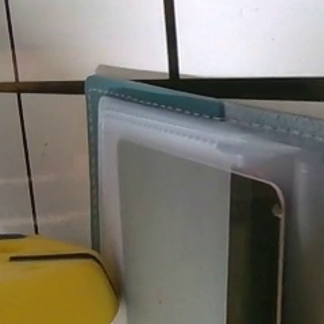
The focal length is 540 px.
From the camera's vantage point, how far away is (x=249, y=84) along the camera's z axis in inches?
3.82

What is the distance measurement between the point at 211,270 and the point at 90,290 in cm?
3.4

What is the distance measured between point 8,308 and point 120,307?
3.9 cm

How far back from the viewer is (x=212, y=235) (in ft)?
0.345

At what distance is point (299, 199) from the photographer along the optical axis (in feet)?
0.280

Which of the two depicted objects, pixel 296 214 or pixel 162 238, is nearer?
pixel 296 214

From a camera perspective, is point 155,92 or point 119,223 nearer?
point 155,92

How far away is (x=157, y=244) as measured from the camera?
0.125m

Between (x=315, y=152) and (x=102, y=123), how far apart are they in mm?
72

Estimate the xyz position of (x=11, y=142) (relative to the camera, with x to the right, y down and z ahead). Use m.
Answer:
(-0.057, -0.007, 0.216)

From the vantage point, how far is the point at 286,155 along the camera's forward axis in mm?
87

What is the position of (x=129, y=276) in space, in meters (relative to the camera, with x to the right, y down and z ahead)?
(-0.008, 0.030, 0.140)

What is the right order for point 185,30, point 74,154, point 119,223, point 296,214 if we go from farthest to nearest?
point 74,154, point 119,223, point 185,30, point 296,214

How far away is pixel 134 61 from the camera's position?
0.424 feet

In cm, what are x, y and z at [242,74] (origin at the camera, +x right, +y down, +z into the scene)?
(1.5, -1.6, 9.8)

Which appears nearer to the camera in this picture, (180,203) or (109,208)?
(180,203)

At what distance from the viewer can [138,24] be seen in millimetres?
125

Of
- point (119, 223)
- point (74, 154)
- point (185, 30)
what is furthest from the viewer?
point (74, 154)

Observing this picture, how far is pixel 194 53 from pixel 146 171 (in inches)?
1.23

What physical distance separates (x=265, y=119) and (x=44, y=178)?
11.9 centimetres

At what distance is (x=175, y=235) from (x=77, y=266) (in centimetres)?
2.5

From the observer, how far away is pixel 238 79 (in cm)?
9.9

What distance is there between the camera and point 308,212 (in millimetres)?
85
